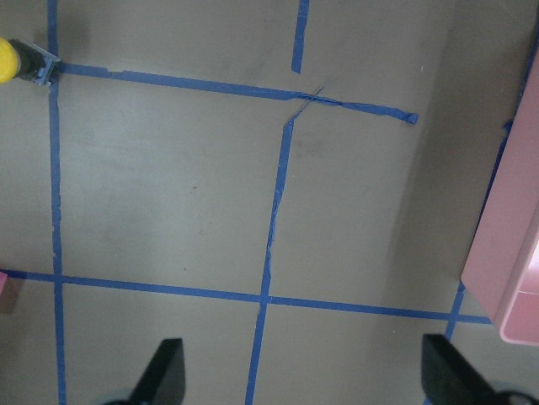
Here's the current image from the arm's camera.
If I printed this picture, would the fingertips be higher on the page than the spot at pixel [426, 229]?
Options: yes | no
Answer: no
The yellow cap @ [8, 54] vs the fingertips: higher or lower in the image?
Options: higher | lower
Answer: higher
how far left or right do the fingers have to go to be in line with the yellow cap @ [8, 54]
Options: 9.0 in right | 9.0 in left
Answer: 9.0 in left
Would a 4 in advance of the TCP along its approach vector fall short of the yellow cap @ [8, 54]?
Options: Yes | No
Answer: Yes
